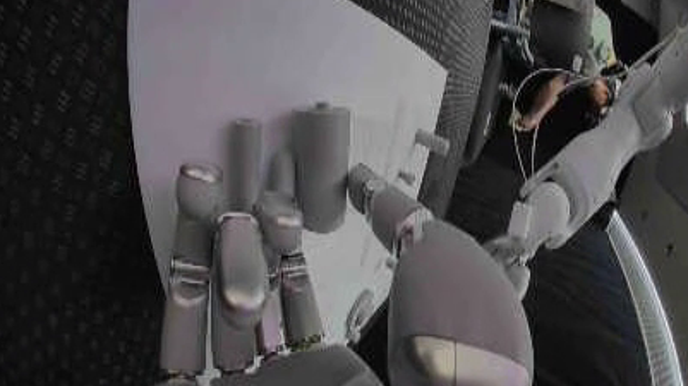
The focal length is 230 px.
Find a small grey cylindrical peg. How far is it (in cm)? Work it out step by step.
Pixel: (319, 162)
Edge pixels: (295, 168), (349, 168)
Apparent size = 349 - 295 = 54 px
Actual size ≈ 3.2 cm
Distance from the camera = focal length × actual size / apparent size = 230 × 3.2 / 54 = 13.6 cm
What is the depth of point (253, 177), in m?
0.113
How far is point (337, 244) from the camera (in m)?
0.231
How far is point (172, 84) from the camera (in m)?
0.081
